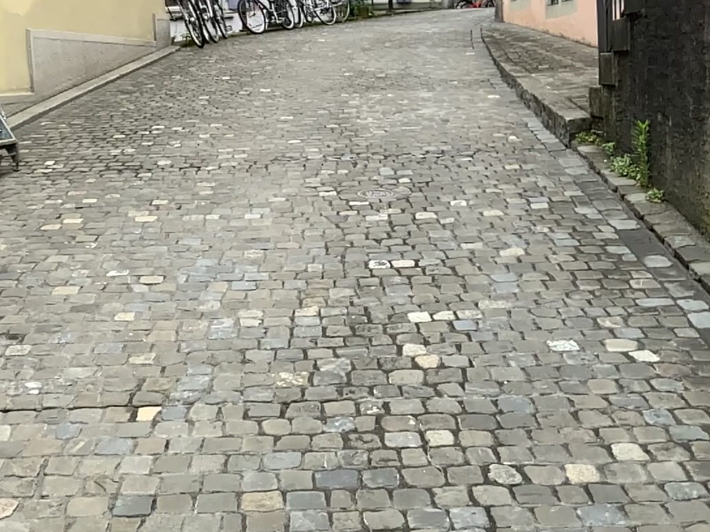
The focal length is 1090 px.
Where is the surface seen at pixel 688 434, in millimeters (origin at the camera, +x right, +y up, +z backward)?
(911, -457, -3114)

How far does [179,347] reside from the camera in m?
3.72

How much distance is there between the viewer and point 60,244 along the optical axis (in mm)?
4865

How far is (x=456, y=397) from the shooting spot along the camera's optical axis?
333cm

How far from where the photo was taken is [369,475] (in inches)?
114

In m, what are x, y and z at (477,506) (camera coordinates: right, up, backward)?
(0.30, -0.58, -2.75)

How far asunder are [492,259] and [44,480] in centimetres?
227

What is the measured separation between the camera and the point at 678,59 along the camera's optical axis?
15.6ft

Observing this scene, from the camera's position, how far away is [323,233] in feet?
16.1

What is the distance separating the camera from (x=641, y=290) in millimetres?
4198

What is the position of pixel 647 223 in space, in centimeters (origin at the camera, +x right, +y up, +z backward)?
(130, 19, -498)

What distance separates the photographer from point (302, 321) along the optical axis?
3931 millimetres

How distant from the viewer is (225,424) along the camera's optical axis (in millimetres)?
3163
